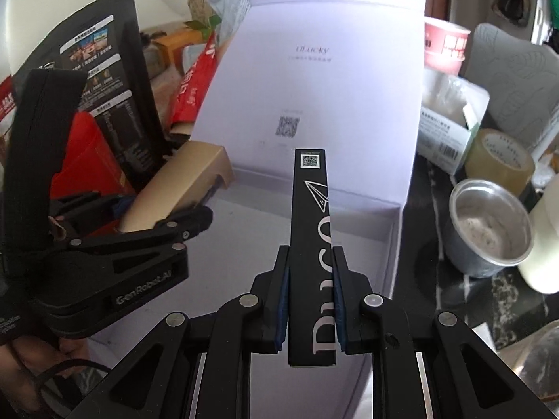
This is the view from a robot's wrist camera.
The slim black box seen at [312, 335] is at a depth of 8 centimetres.
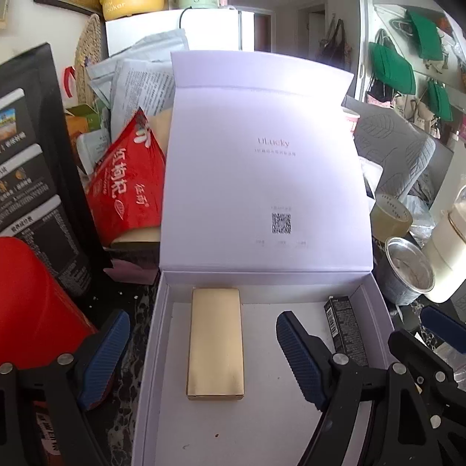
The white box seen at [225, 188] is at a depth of 21 centimetres.
